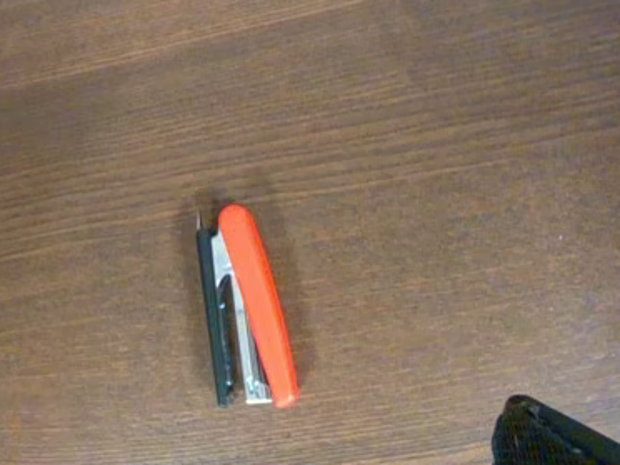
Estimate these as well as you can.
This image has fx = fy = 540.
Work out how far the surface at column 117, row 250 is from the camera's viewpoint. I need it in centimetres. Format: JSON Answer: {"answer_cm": 30.4}
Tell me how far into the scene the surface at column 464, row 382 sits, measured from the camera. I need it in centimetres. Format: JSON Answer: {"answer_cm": 28.0}
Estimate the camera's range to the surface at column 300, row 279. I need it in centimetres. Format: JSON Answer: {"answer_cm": 29.3}
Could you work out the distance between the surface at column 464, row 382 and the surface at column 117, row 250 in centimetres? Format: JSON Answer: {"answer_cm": 19.9}
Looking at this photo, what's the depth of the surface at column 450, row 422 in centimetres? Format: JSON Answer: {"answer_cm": 27.8}
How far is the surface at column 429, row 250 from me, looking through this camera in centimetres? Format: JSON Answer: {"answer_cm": 29.0}
